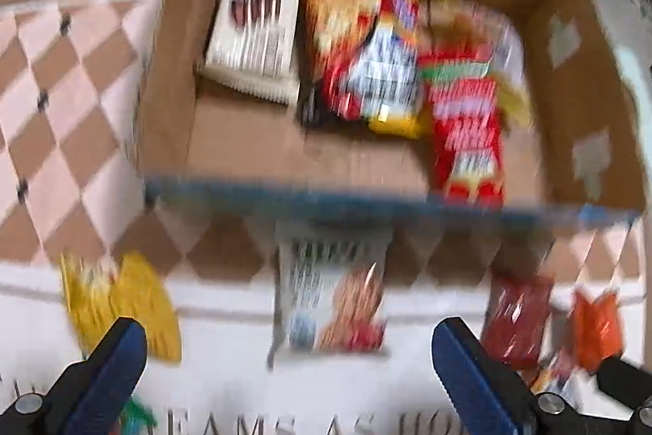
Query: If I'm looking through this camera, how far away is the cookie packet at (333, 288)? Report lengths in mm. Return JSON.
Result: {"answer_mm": 261}
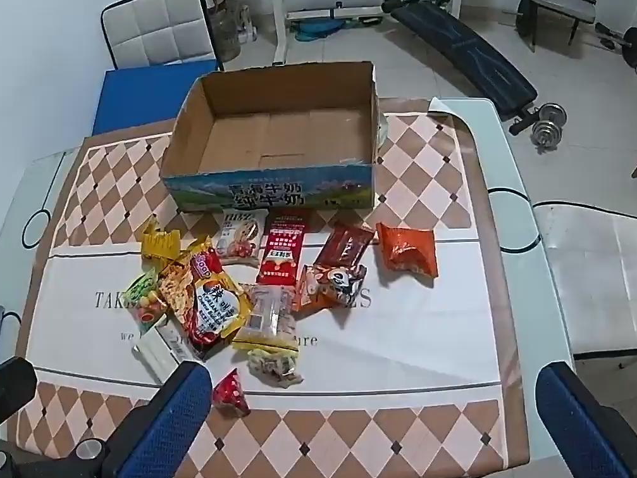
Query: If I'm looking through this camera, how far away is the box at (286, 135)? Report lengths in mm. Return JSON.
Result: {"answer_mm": 686}
